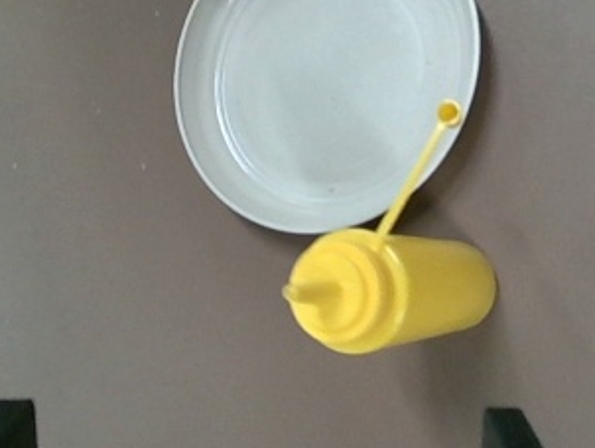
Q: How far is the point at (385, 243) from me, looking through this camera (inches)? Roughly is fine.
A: 12
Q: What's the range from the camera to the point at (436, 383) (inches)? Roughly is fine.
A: 16
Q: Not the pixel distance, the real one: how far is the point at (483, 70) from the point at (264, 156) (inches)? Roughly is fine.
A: 6
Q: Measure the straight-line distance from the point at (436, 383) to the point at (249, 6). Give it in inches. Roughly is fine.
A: 10
